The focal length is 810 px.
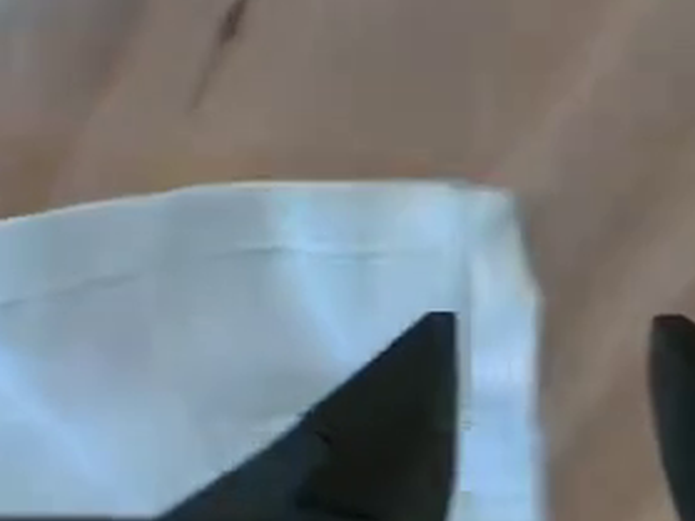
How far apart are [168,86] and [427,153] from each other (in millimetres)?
45

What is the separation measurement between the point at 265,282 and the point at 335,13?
5.2 cm

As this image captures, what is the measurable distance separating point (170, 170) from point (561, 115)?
7.1 cm

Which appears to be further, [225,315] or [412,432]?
[225,315]

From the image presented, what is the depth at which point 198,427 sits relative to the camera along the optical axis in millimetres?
167

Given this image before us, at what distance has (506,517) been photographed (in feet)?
0.630

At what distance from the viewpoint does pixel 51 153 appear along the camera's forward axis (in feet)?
0.456

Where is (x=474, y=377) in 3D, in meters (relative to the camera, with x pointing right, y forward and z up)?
(0.027, 0.171, -0.025)

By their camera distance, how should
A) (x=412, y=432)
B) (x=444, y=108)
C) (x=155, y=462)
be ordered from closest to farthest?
1. (x=412, y=432)
2. (x=444, y=108)
3. (x=155, y=462)

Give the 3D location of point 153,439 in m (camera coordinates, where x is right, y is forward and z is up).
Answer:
(-0.037, 0.167, -0.035)

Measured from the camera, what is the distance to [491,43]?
13.8 cm

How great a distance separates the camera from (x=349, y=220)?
0.152m

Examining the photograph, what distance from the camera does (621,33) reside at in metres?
0.140

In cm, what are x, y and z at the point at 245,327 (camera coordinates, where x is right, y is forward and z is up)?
(-1.9, 15.9, -1.3)

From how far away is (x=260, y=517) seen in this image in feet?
0.190

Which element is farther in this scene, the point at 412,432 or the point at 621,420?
the point at 621,420

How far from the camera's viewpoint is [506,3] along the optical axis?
13.5 centimetres

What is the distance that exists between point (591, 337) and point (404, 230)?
0.165 feet

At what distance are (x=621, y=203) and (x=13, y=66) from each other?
0.110 metres

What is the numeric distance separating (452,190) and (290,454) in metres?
0.090

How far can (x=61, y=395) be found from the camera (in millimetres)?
161

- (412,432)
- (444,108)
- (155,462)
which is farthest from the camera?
(155,462)

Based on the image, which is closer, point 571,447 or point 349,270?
point 349,270
